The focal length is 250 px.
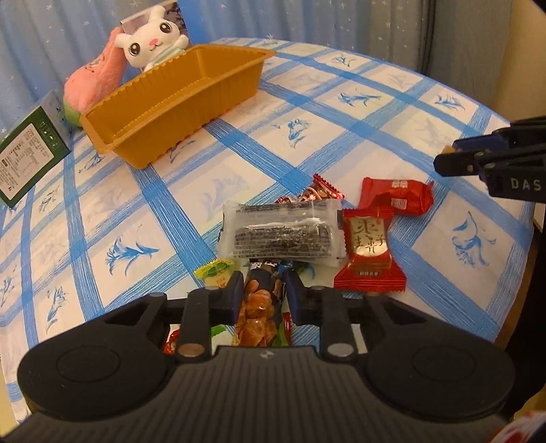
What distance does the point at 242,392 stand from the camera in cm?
4.6

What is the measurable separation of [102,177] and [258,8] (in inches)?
29.33

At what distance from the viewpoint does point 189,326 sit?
2.79 inches

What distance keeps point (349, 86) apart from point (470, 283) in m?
0.326

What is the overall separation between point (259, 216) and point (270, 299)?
6.4 centimetres

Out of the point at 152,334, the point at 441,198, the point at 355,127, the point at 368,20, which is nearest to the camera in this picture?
the point at 152,334

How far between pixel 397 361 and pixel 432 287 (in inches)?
5.70

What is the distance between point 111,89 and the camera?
448 mm

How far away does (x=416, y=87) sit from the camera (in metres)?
0.327

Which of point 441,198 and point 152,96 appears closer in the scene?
point 441,198

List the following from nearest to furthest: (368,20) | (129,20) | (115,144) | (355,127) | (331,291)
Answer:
(331,291)
(115,144)
(355,127)
(129,20)
(368,20)

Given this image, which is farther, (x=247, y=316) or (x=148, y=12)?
(x=148, y=12)

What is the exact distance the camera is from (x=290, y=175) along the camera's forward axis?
253 millimetres

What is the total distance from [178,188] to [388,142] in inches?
9.58

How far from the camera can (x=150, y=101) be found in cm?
39.2

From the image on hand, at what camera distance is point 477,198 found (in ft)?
0.634

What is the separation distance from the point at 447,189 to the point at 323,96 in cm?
21.9

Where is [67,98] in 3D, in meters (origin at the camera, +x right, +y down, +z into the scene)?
(-0.451, -0.266, 0.396)

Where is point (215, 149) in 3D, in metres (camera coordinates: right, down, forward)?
(-0.063, -0.081, 0.299)

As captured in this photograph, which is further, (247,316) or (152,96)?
(152,96)

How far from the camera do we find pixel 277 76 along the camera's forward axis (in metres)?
0.399

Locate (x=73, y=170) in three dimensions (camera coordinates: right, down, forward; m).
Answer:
(-0.336, -0.079, 0.345)

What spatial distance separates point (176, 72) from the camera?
1.308ft
